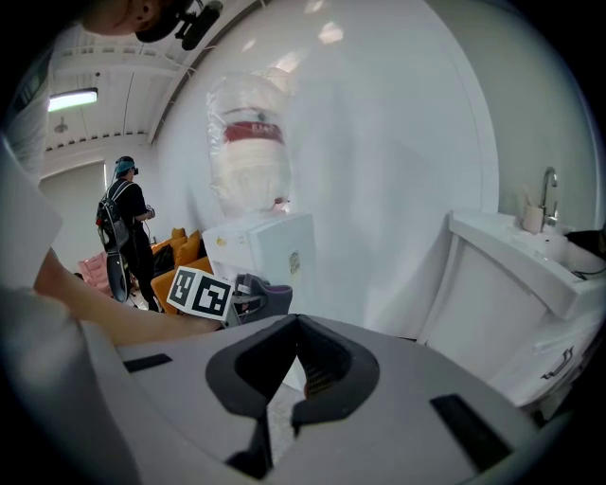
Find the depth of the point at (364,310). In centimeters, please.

68.5 centimeters

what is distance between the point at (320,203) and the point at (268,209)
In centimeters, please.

29.6 centimeters

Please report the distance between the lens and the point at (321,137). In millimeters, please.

525 millimeters

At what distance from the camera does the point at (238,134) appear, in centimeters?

28.9 centimeters

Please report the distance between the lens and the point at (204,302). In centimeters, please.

17.8 centimeters

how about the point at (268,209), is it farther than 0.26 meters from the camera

Yes

